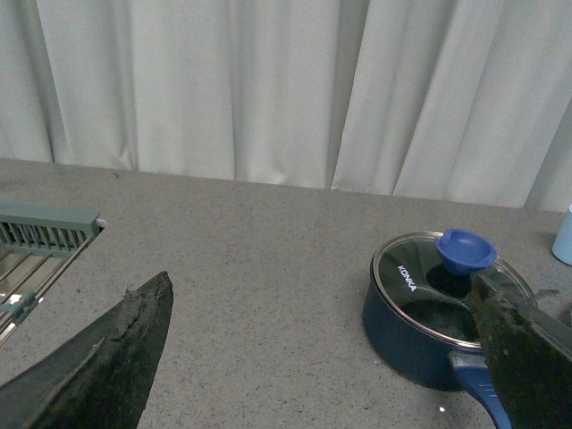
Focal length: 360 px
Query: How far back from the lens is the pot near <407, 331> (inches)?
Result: Its depth is about 13.5 in.
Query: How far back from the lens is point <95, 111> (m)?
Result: Looks like 0.683 m.
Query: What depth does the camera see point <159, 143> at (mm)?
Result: Approximately 708 mm.
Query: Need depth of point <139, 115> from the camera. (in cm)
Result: It's about 68.1 cm away.
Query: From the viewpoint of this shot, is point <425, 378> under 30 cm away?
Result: nope
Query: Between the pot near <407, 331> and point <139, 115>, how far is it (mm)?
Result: Estimated: 605 mm.
